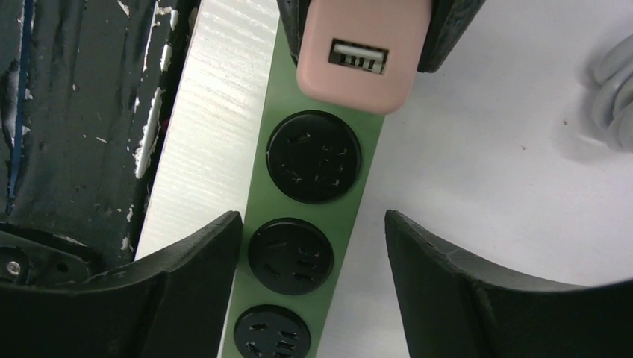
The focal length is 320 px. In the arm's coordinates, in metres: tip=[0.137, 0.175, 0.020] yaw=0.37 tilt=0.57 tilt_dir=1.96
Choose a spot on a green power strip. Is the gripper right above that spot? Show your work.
Green power strip: pixel (271, 205)
Spot straight below the gripper: (311, 216)
Offset right in the picture ~ -0.016 m
Offset up in the picture ~ 0.012 m
Picture right, in the arm's axes = (cos(yaw), sin(yaw)) = (cos(0.37), sin(0.37)) = (0.932, 0.362)
Picture up, in the arm's axes = (-sin(yaw), cos(yaw)) = (-0.362, 0.932)
Move = offset right * picture right + offset up * picture up = -0.016 * (0.932, 0.362) + 0.012 * (-0.362, 0.932) = (-0.019, 0.005) m
New position = tip + move = (0.137, 0.175) + (-0.019, 0.005) = (0.118, 0.180) m
Length of the move = sqrt((-0.019)**2 + 0.005**2) = 0.01965 m
Lined up (within 0.02 m)? 0.01965 < 0.02, so yes
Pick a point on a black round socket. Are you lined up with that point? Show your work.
Black round socket: pixel (313, 151)
Spot straight below the gripper: (311, 216)
Offset right in the picture ~ 0.002 m
Offset up in the picture ~ 0.036 m
Picture right, in the arm's axes = (cos(yaw), sin(yaw)) = (cos(0.37), sin(0.37)) = (0.932, 0.362)
Picture up, in the arm's axes = (-sin(yaw), cos(yaw)) = (-0.362, 0.932)
Move = offset right * picture right + offset up * picture up = 0.002 * (0.932, 0.362) + 0.036 * (-0.362, 0.932) = (-0.011, 0.034) m
New position = tip + move = (0.137, 0.175) + (-0.011, 0.034) = (0.126, 0.209) m
Length of the move = sqrt((-0.011)**2 + 0.034**2) = 0.036 m
Lined up (within 0.02 m)? 0.036 >= 0.02, so no
